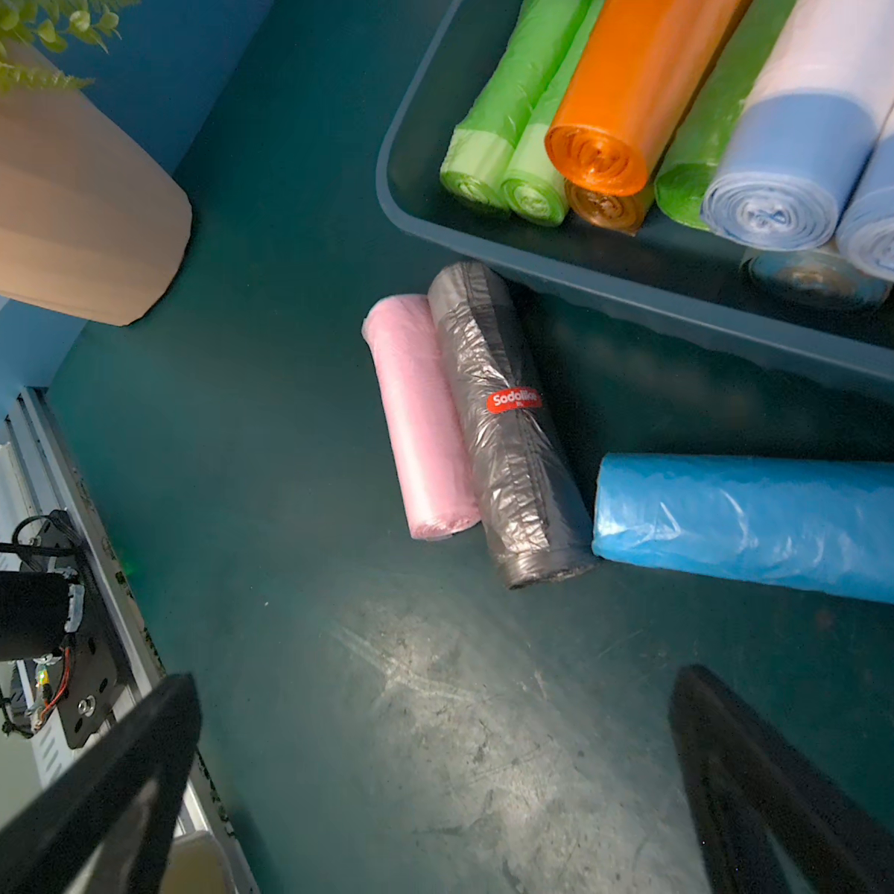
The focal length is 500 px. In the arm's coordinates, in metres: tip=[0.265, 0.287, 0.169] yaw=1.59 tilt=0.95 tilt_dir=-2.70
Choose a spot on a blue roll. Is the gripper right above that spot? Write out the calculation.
Blue roll: at (821, 534)
Going straight down, the gripper lands at: (597, 676)
Offset right in the picture: about 0.084 m
Offset up in the picture: about 0.044 m
Picture right, in the arm's axes = (cos(yaw), sin(yaw)) = (cos(1.59), sin(1.59)) = (-0.019, 1.000)
Picture up, in the arm's axes = (-sin(yaw), cos(yaw)) = (-1.000, -0.019)
Move = offset right * picture right + offset up * picture up = 0.084 * (-0.019, 1.000) + 0.044 * (-1.000, -0.019) = (-0.046, 0.083) m
New position = tip + move = (0.265, 0.287) + (-0.046, 0.083) = (0.219, 0.370) m
Length of the move = sqrt((-0.046)^2 + 0.083^2) = 0.095 m
Lined up (within 0.02 m)? 0.095 >= 0.02, so no
